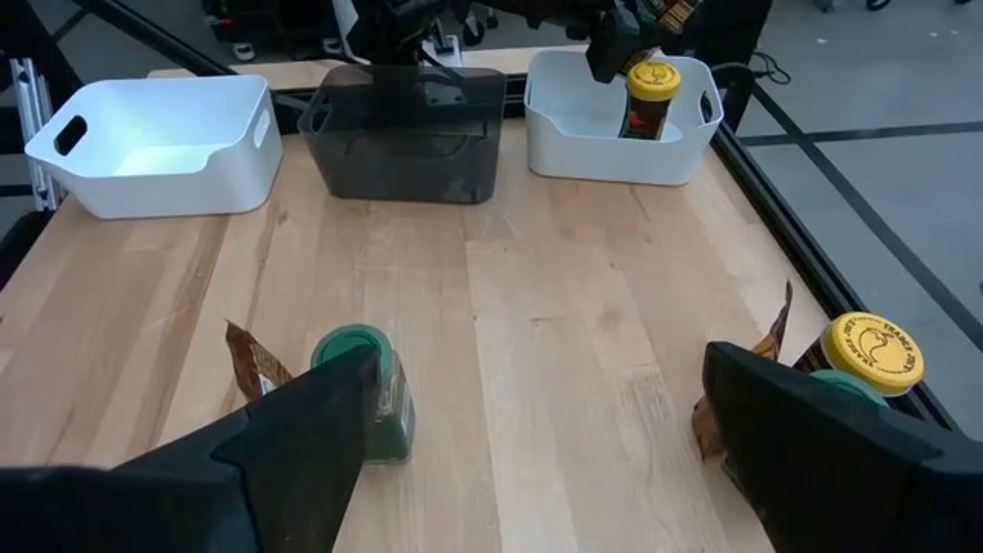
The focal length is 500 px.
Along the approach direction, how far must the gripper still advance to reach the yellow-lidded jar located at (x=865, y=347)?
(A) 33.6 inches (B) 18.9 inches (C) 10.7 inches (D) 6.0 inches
(D) 6.0 inches
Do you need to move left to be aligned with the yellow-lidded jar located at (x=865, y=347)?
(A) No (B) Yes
(A) No
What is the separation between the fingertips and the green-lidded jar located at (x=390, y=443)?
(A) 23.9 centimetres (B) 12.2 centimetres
(A) 23.9 centimetres
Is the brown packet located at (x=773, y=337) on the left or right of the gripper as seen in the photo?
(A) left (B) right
(B) right
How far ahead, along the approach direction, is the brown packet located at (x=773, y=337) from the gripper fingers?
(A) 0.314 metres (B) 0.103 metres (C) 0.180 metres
(C) 0.180 metres
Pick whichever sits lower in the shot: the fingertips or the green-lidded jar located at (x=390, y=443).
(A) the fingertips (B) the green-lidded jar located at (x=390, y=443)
(B) the green-lidded jar located at (x=390, y=443)
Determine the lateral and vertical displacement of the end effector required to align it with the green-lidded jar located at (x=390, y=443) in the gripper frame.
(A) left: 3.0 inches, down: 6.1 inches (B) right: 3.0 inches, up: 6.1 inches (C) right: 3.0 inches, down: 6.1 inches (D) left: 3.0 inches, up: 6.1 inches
(A) left: 3.0 inches, down: 6.1 inches
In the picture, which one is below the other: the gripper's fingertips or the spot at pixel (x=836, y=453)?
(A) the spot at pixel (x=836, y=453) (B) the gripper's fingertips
(A) the spot at pixel (x=836, y=453)
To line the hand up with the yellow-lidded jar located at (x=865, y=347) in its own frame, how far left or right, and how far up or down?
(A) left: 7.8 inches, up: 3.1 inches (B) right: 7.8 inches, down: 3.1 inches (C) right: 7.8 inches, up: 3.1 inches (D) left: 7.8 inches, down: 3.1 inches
(B) right: 7.8 inches, down: 3.1 inches
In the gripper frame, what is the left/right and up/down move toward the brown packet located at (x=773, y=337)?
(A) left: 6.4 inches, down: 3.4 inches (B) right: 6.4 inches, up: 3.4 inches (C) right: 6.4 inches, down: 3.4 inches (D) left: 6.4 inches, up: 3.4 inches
(C) right: 6.4 inches, down: 3.4 inches
